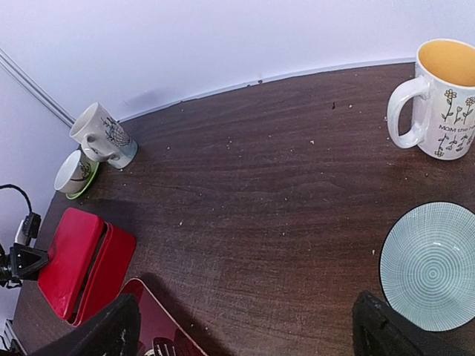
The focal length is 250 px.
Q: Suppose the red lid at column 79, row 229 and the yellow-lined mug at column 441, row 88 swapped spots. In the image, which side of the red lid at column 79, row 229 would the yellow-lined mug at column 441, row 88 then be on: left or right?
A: left
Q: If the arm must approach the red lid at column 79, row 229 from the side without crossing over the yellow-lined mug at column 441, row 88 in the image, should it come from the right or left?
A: left
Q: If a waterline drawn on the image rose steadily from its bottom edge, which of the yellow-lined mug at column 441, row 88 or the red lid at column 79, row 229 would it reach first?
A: the red lid
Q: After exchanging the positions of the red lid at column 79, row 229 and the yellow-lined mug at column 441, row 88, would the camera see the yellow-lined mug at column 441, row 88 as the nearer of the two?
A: no
